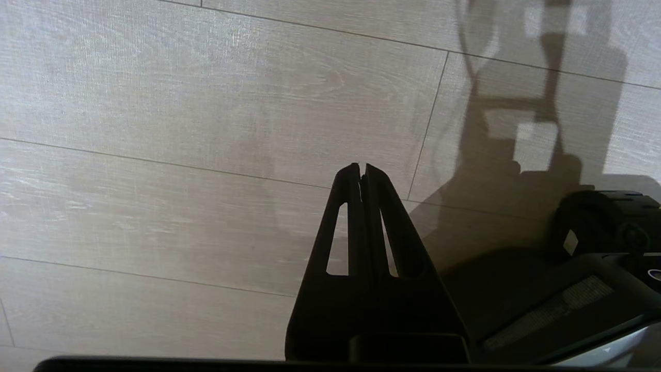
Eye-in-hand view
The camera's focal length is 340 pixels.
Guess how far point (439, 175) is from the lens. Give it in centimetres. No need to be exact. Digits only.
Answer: 45
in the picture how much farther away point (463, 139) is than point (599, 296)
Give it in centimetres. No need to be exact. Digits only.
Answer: 17
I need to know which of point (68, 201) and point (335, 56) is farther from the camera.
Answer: point (68, 201)
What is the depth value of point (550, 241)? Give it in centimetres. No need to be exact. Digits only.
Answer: 48
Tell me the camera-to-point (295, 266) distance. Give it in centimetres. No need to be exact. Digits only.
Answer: 52
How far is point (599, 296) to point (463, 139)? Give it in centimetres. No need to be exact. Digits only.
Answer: 23
